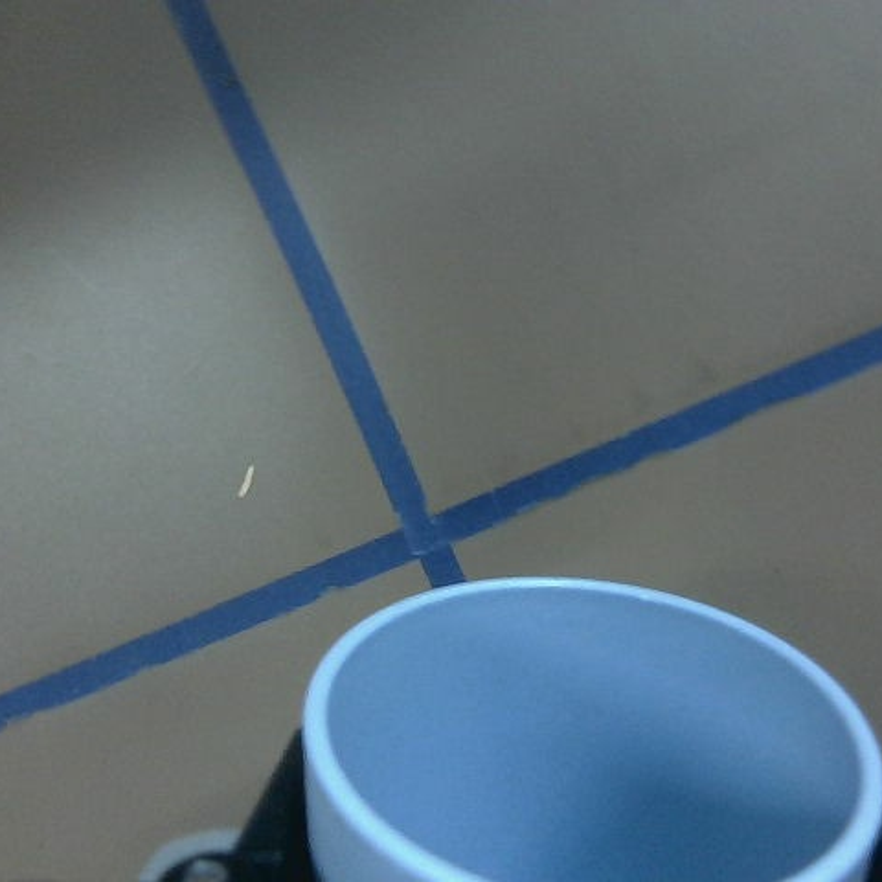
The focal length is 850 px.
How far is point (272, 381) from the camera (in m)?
0.244
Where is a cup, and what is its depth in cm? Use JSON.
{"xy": [511, 730], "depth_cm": 15.0}
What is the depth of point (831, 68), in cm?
24.3
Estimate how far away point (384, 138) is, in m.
0.242
